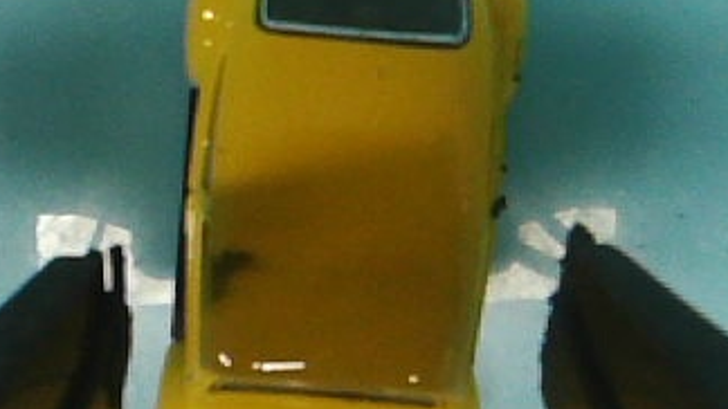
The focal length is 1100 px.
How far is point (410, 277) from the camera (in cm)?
13.6
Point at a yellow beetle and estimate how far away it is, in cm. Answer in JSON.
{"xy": [356, 7], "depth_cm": 13.8}
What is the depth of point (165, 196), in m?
0.176
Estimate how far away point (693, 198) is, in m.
0.178
